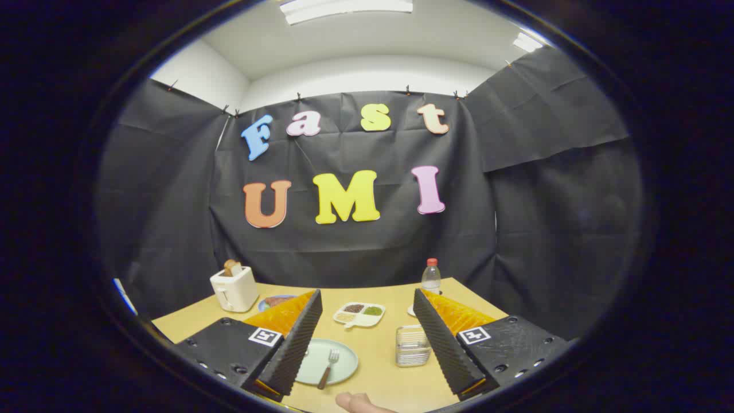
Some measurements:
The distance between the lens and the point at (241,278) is 48.4 centimeters.
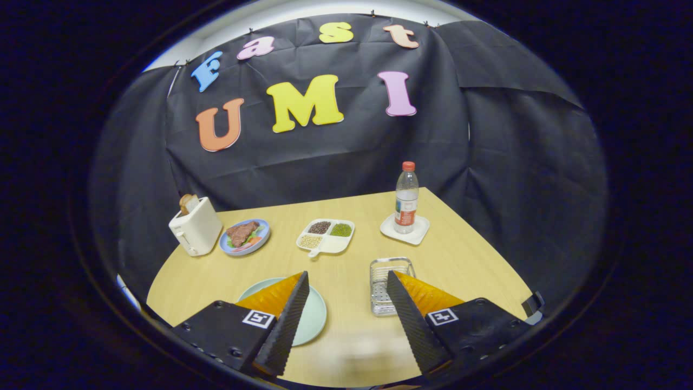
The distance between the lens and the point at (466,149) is 76.0 centimeters.
